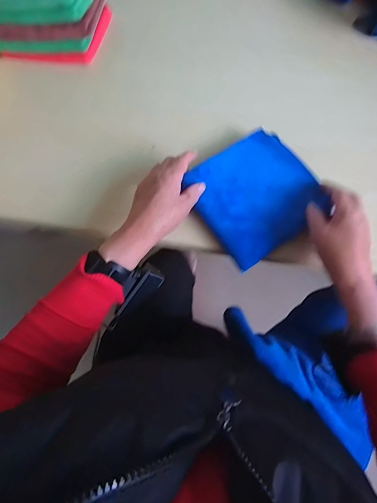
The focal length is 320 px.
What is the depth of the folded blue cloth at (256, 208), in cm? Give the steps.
Edge pixels: (206, 228), (303, 163)
Physical size ≈ 16.5 cm
Apparent size = √((303 − 206)² + (228 − 163)²) = 117 px
Distance = focal length × physical size ÷ apparent size = 320 × 16.5 ÷ 117 = 45.1 cm
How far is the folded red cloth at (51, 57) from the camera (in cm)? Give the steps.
Edge pixels: (0, 57), (109, 7)
Physical size ≈ 24.1 cm
Apparent size = √((109 − 0)² + (57 − 7)²) = 120 px
Distance = focal length × physical size ÷ apparent size = 320 × 24.1 ÷ 120 = 64.3 cm
